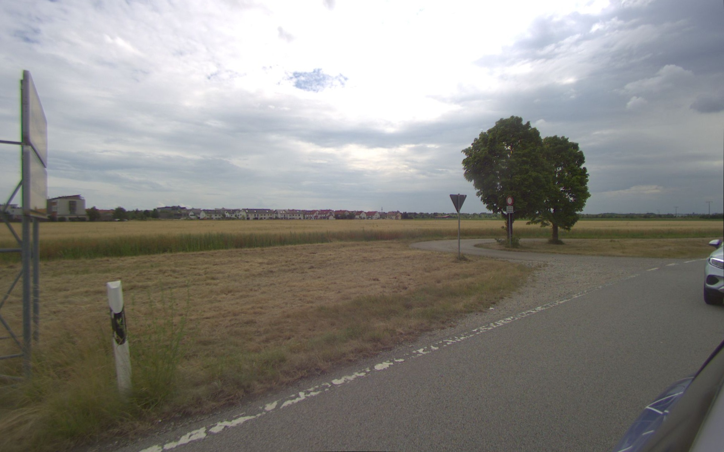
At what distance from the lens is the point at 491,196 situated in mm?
25332

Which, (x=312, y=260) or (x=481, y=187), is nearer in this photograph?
(x=312, y=260)

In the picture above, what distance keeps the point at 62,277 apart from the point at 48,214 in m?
6.81

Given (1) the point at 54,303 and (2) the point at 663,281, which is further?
(2) the point at 663,281

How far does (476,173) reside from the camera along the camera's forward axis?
24.8m

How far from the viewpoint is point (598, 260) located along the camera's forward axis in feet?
50.5

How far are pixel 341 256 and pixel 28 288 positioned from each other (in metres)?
10.4

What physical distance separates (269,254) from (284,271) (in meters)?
5.15

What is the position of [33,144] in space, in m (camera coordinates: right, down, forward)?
(-3.45, -0.79, 4.00)

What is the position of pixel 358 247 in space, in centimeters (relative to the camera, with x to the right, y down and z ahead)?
(7, 134, 2018)

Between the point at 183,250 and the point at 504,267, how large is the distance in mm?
15099

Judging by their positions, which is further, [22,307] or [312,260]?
[312,260]

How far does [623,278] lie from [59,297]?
44.5 feet

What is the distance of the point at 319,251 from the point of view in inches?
697

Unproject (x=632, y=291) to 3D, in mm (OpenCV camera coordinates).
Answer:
(5954, 1460, 8104)

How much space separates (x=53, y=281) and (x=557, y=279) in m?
13.3

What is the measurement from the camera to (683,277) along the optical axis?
10.7 m

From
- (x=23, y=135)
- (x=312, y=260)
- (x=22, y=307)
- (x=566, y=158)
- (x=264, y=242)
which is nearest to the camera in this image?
(x=23, y=135)

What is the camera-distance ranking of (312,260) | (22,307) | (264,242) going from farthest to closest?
(264,242), (312,260), (22,307)

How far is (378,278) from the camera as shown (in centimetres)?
1032

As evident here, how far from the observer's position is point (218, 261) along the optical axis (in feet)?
44.5

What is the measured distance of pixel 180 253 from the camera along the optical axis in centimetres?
1706

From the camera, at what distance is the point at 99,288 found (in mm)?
8771
